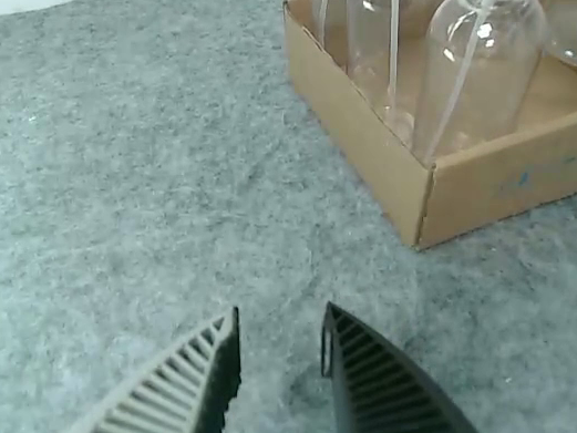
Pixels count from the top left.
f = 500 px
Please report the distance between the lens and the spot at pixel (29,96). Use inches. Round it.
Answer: ~14 inches
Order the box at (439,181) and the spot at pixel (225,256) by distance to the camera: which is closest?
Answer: the box at (439,181)
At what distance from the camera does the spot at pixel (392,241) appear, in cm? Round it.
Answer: ~24 centimetres
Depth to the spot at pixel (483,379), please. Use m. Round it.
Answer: ~0.19 metres
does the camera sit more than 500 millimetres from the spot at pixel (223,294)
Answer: no
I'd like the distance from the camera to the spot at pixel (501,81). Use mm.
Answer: ~188 millimetres
